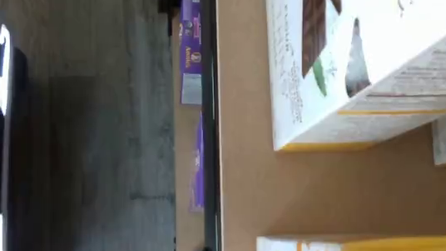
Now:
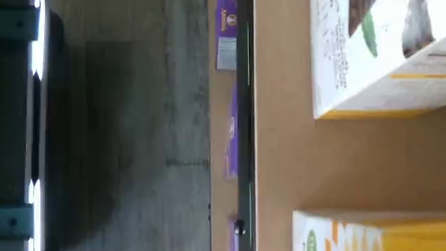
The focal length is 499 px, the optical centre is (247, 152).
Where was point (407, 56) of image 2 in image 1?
[350, 96]
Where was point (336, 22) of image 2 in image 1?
[291, 64]
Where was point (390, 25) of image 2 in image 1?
[336, 69]
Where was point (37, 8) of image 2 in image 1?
[2, 45]
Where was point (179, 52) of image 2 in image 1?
[143, 88]
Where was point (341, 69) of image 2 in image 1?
[297, 106]
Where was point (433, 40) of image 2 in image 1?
[369, 83]
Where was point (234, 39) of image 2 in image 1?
[198, 76]
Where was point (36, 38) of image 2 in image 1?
[0, 74]
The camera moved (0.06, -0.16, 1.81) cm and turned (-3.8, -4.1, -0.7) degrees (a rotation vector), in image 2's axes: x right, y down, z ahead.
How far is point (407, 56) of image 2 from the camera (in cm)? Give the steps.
Same point in image 1: (350, 96)
Lens distortion: small
Corrected for the turn = (350, 96) rotated by (3.8, 4.1, 0.7) degrees = (390, 62)
Shift in x = 390 − 407 = -17 px
Pixels from centre = 390 − 247 = 143 px
Depth = (focal length × move right − pixels from centre × move ahead) ÷ shift = (499 × 0.06 − 143 × 1.81) ÷ (-17) = (29.94 − 258.83) ÷ (-17) = -228.89 ÷ (-17) = 13.5 cm
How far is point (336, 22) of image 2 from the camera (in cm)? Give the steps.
Same point in image 1: (291, 64)
Lens distortion: small
Corrected for the turn = (291, 64) rotated by (3.8, 4.1, 0.7) degrees = (329, 29)
Shift in x = 329 − 336 = -7 px, too small to triangulate
Estimated depth ≈ 20.4 cm
